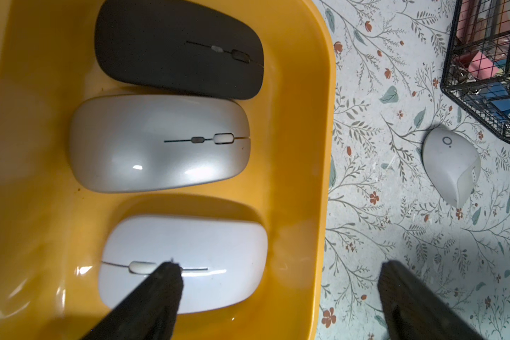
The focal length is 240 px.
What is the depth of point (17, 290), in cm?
11.7
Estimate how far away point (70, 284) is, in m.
0.144
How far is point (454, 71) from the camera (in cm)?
33.0
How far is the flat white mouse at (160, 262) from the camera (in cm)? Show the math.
Real size ≈ 10.5 cm
Edge pixels: (101, 258), (263, 271)
Apparent size = sqrt((263 - 101)^2 + (271 - 258)^2) = 163 px
Distance from the camera = focal length * real size / apparent size = 240 * 10.5 / 163 = 15.5 cm
